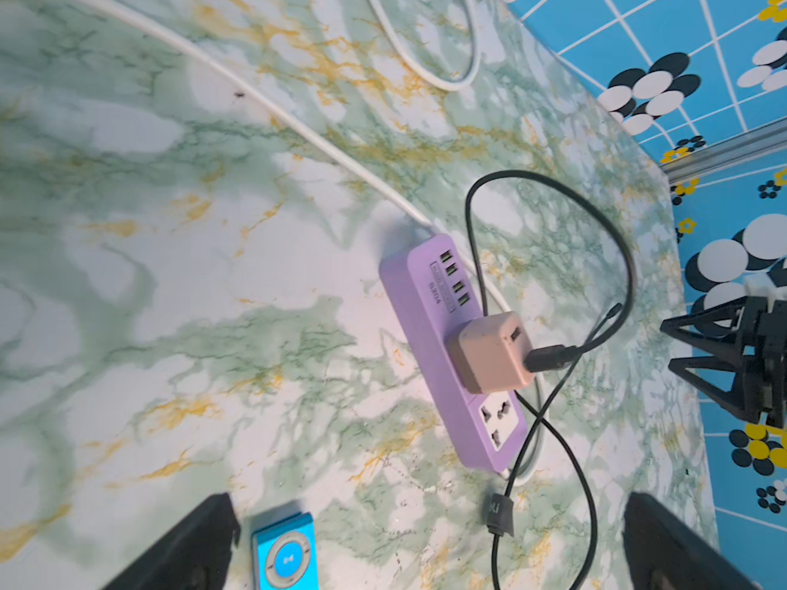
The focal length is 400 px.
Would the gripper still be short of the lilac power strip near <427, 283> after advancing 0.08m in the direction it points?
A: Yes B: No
A

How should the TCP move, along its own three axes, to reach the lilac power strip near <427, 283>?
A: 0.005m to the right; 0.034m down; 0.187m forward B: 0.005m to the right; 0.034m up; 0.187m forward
A

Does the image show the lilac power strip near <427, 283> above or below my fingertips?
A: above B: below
A

